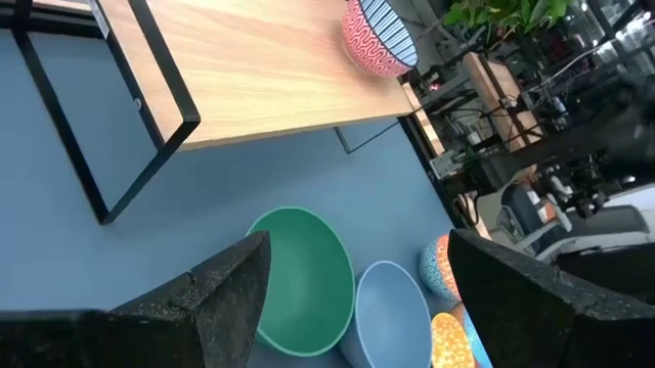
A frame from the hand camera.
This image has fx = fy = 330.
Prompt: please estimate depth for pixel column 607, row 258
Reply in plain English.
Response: The range from the camera to pixel column 607, row 258 is 2.52 m.

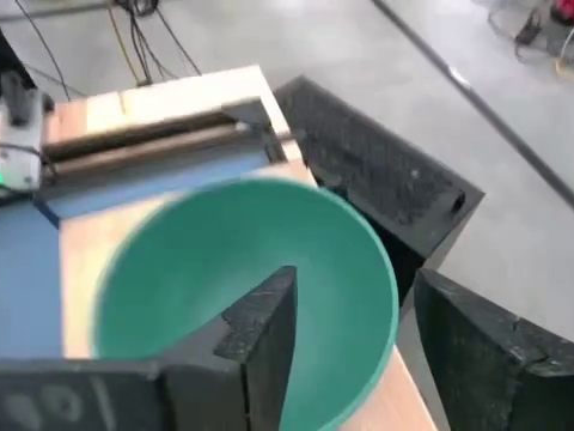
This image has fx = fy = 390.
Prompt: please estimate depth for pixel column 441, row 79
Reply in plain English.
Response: The range from the camera to pixel column 441, row 79 is 1.99 m.

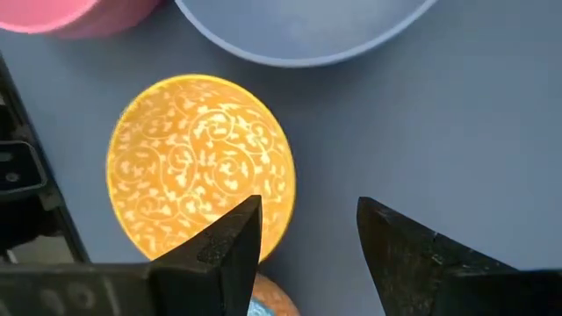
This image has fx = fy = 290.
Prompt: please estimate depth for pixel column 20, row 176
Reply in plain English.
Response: The range from the camera to pixel column 20, row 176 is 0.25 m.

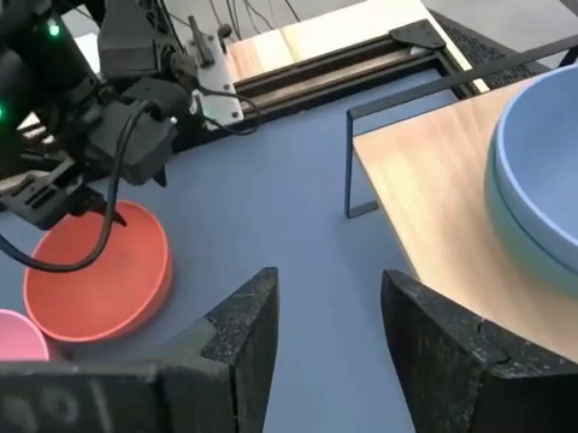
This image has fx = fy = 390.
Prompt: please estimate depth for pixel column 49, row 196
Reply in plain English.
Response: The range from the camera to pixel column 49, row 196 is 0.32 m.

